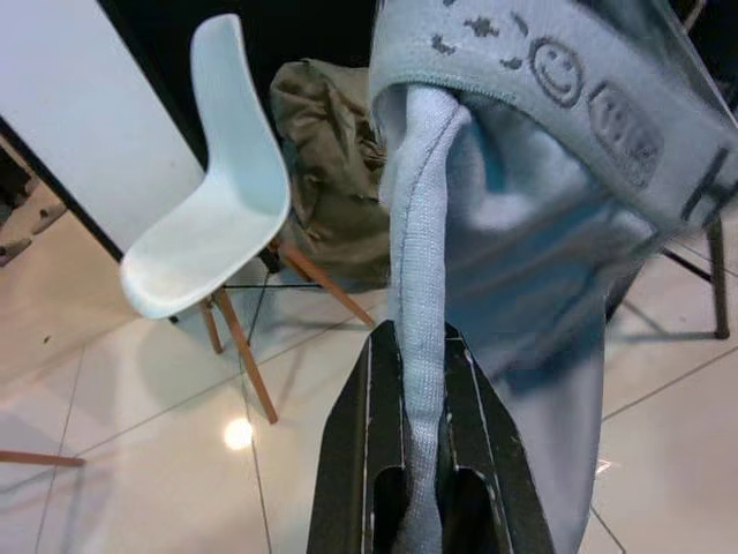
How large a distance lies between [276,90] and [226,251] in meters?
0.417

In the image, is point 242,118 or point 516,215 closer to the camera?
point 516,215

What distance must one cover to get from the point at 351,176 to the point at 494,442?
98.5 centimetres

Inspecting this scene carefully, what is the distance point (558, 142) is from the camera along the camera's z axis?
11.1 cm

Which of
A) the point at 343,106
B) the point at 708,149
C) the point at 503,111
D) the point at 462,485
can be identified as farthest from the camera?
the point at 343,106

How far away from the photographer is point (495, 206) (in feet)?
0.370

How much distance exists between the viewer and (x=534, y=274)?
0.459 feet

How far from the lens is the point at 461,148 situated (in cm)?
10.0

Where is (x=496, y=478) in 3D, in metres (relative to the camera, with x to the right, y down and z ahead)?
(0.017, 0.028, 0.066)

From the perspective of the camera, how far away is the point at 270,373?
1.156 metres

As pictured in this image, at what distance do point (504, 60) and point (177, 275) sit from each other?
92.2cm

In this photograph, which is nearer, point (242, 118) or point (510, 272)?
point (510, 272)

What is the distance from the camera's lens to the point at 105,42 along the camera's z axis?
38.51 inches

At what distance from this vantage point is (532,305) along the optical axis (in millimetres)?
149

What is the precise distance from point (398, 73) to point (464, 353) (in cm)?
6.1

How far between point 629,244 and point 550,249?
27mm

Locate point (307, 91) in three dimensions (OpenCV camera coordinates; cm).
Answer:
(-16.0, -44.7, 111.6)

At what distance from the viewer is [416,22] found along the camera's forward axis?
3.97 inches

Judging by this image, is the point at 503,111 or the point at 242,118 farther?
the point at 242,118

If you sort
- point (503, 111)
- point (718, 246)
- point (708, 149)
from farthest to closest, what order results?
1. point (718, 246)
2. point (708, 149)
3. point (503, 111)

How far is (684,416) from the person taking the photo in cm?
85.1

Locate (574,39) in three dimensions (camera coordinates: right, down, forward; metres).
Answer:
(0.048, -0.057, 0.110)

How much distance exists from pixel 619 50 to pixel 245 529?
1013 millimetres
